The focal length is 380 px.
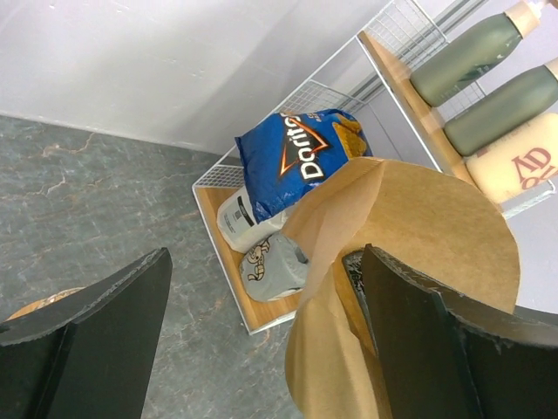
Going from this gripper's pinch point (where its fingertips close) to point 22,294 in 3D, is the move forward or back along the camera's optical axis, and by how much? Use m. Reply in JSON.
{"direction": "forward", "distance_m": 0.295}

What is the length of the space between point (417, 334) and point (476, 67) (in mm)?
546

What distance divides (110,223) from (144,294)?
50.9 cm

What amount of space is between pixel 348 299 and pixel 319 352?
25 millimetres

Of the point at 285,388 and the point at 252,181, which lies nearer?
the point at 252,181

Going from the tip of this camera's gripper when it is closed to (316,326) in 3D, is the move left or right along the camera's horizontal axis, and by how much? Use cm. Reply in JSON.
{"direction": "right", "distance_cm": 2.0}

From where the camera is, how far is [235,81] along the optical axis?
68.1cm

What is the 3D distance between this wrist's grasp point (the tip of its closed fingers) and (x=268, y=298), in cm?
53.6

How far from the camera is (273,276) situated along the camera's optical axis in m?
0.638

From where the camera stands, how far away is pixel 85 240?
532mm

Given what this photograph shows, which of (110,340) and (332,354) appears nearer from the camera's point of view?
(110,340)

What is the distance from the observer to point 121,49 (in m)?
0.534

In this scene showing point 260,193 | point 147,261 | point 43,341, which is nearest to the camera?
point 43,341

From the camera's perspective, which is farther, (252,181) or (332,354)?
(252,181)

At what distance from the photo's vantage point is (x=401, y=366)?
0.107 metres

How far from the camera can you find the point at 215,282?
2.165 feet

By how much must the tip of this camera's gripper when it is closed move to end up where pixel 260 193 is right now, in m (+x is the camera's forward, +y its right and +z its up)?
(0.396, -0.022, 0.042)

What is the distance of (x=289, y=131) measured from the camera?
0.572 m

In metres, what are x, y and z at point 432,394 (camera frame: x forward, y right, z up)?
(0.088, 0.036, -0.043)

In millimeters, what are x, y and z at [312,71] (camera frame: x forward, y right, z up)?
(735, 65, 270)

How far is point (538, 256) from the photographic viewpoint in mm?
609

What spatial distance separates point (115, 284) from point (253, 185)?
0.463 metres

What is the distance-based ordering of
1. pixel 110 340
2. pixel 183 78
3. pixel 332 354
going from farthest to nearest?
pixel 183 78 → pixel 332 354 → pixel 110 340

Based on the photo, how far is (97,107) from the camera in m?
0.607

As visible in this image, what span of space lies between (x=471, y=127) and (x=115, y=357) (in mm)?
549

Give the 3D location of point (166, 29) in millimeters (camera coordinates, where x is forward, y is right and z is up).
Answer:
(534, -161, 258)
